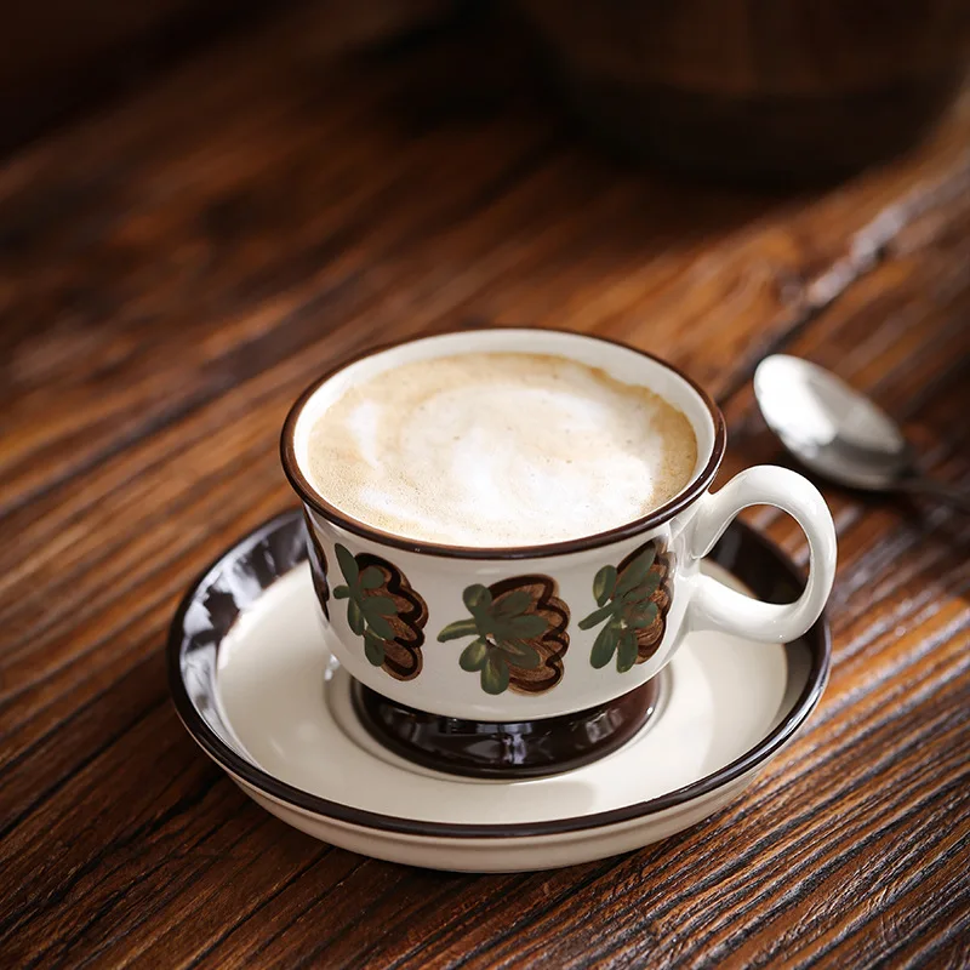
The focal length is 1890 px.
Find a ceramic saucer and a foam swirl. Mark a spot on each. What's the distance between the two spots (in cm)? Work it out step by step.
Ceramic saucer: at (450, 817), depth: about 41.7 cm
Foam swirl: at (498, 451), depth: about 44.4 cm
Difference in the image plane: about 8.2 cm
Depth difference = 44.4 - 41.7 = 2.7 cm
Straight-line distance = sqrt(difference in the image plane^2 + depth difference^2) = sqrt(8.2^2 + 2.7^2) = 8.6 cm
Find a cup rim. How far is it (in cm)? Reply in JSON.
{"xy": [498, 551], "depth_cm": 39.5}
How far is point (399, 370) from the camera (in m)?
0.472
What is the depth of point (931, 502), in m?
0.552
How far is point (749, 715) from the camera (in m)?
0.438
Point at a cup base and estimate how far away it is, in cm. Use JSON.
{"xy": [507, 736], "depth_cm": 43.0}
